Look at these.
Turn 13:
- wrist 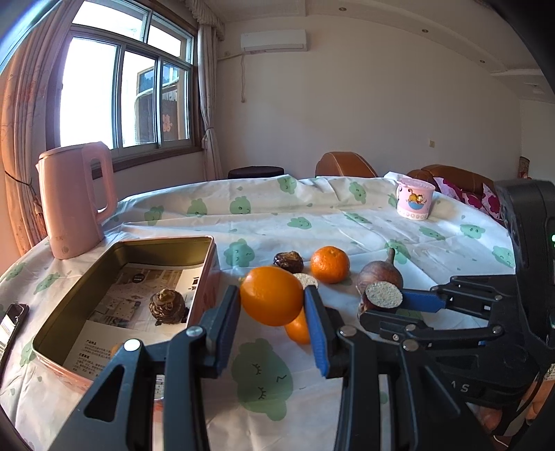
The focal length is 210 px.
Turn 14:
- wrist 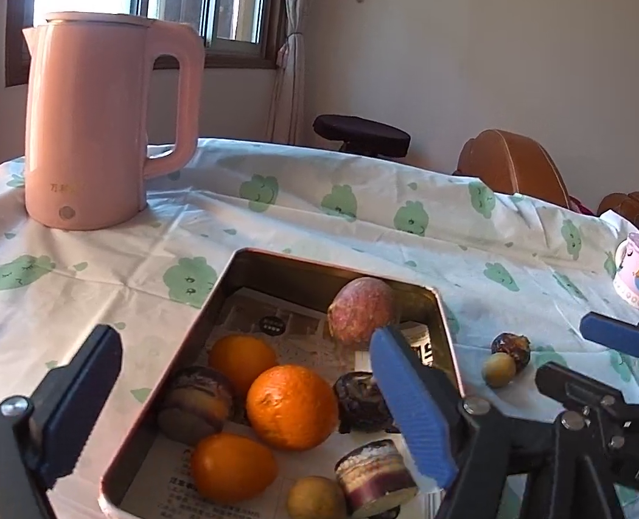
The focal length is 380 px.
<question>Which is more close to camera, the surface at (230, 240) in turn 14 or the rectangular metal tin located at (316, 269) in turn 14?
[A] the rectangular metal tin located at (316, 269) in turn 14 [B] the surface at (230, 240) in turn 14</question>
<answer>A</answer>
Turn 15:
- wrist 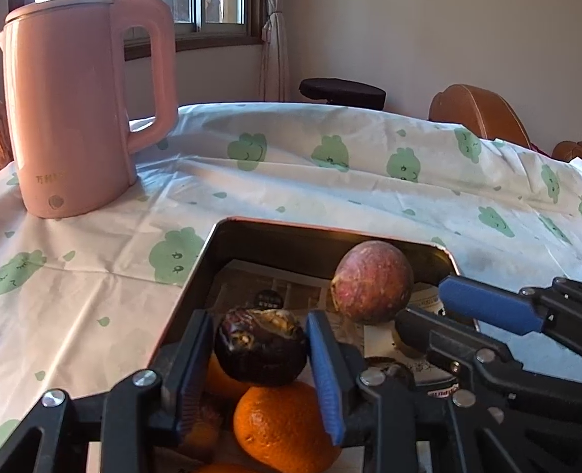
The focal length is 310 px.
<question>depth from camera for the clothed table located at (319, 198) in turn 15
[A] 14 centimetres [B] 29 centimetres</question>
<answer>B</answer>
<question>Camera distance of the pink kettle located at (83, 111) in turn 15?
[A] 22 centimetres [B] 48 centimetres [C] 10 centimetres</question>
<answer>A</answer>
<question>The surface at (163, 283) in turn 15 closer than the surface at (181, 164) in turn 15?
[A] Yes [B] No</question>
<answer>A</answer>
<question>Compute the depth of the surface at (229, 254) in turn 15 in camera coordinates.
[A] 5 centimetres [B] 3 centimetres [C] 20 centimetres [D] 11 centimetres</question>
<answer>C</answer>
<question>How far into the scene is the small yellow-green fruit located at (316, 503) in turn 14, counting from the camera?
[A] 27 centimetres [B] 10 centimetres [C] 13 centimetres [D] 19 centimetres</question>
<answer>C</answer>
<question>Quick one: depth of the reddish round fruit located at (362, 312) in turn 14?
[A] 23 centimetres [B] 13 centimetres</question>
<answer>A</answer>
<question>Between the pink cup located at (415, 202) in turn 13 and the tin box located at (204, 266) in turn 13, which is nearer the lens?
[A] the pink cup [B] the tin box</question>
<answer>B</answer>
